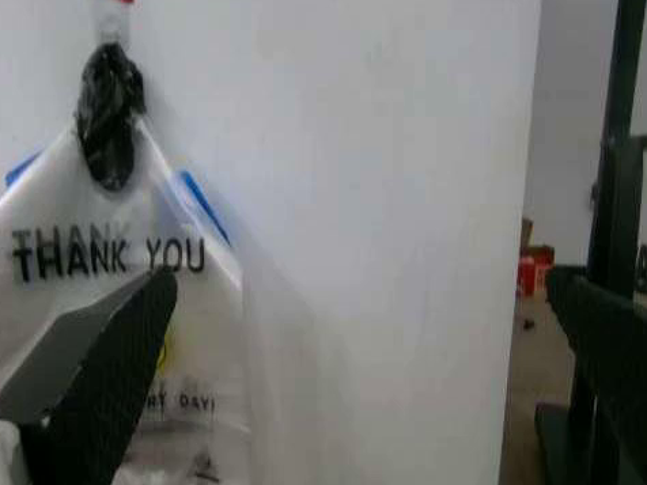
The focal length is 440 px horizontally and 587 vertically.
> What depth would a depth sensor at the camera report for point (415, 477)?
598 mm
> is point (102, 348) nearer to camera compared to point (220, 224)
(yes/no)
yes
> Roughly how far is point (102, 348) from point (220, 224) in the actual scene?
475 mm
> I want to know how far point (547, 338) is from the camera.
1784 mm
